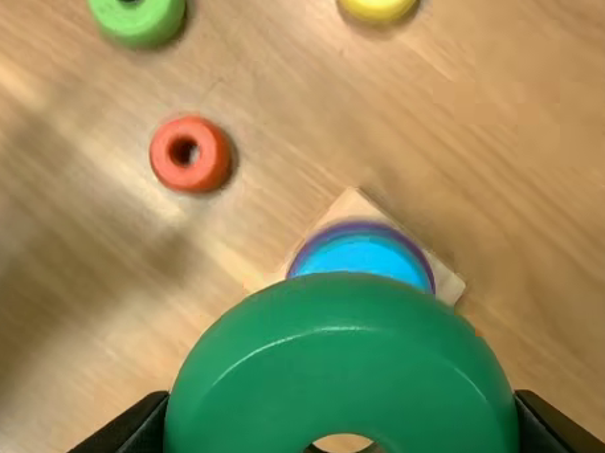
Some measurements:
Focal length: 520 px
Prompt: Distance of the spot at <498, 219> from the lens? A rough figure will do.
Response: About 11 inches

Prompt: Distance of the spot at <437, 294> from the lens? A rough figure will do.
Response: About 11 inches

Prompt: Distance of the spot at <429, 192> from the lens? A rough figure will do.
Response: About 12 inches

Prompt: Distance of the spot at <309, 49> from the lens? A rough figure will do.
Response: About 12 inches

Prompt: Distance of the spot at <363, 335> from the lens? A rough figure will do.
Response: About 3 inches

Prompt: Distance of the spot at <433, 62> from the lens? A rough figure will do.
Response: About 12 inches

